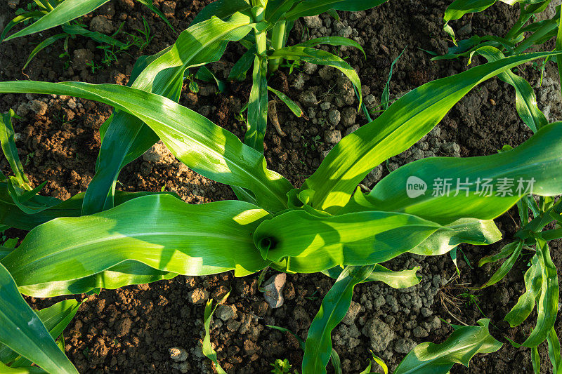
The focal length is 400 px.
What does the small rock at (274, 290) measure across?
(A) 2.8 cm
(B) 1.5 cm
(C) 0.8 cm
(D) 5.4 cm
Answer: (A)
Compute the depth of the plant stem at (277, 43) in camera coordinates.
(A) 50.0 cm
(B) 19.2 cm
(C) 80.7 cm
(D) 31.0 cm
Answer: (A)
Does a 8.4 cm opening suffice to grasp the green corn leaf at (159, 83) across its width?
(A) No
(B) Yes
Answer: (B)
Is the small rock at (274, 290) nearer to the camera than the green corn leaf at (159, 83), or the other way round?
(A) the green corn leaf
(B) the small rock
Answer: (A)
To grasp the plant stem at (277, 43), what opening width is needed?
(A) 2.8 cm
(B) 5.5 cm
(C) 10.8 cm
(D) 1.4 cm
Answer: (D)
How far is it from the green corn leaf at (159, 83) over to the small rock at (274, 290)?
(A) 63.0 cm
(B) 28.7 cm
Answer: (B)
